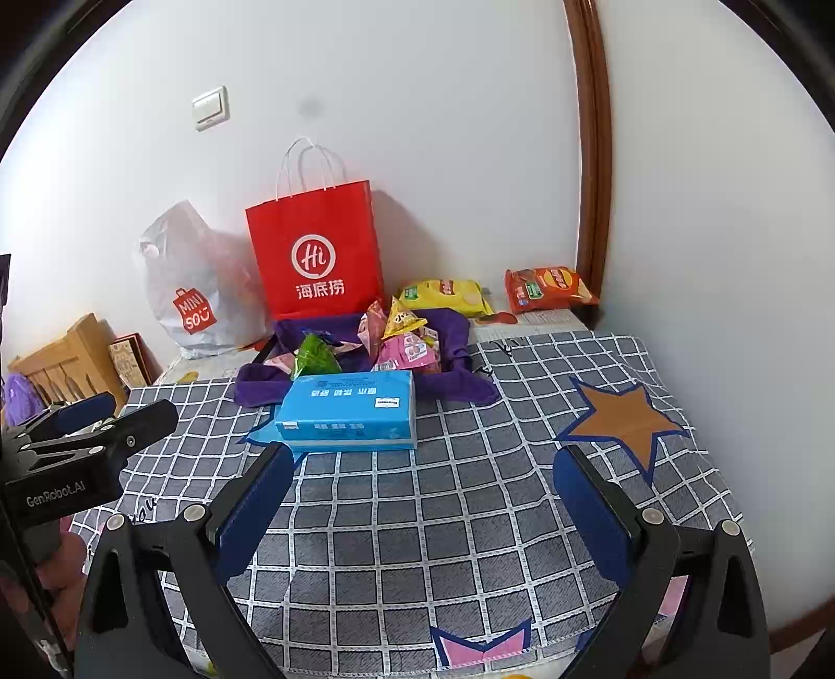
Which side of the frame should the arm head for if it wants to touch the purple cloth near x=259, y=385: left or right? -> left
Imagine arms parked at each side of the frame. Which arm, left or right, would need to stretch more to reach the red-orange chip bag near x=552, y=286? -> left
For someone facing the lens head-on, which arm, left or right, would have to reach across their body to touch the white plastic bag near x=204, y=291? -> left
